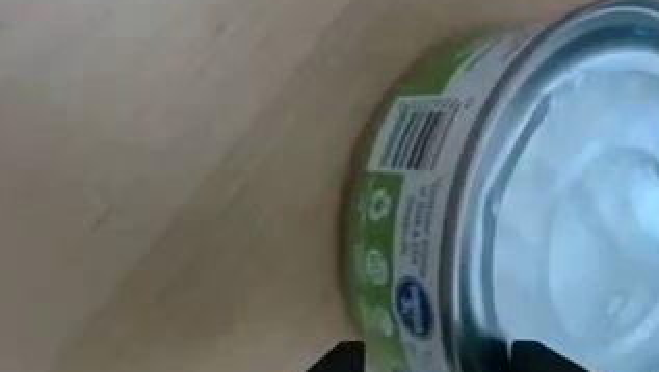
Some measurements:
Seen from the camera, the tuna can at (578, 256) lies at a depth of 4.4 inches.
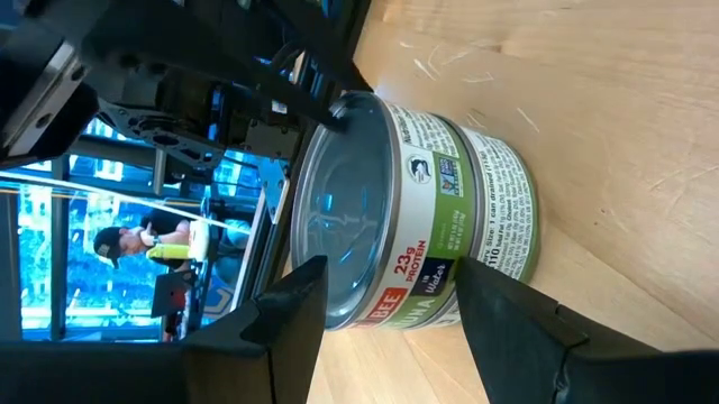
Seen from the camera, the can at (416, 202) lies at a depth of 4.3 inches.
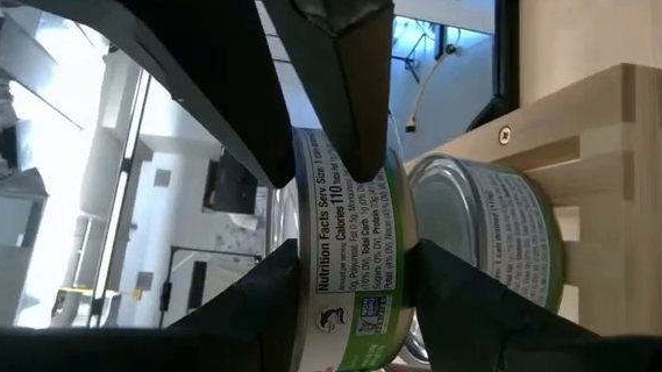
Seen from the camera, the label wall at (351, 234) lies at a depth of 3.8 inches.
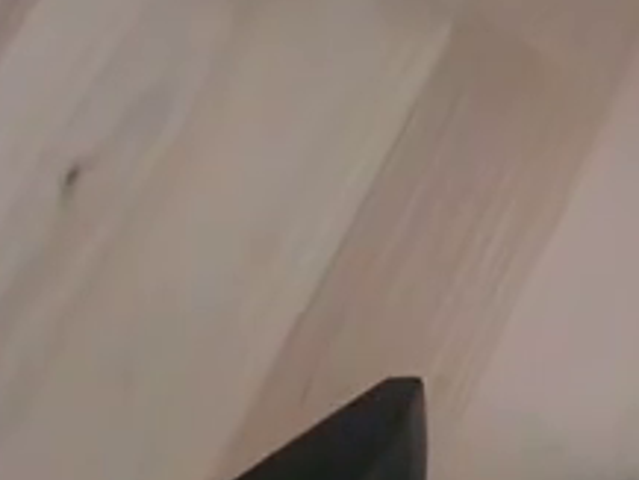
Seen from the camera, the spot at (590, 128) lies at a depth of 9.9 inches.
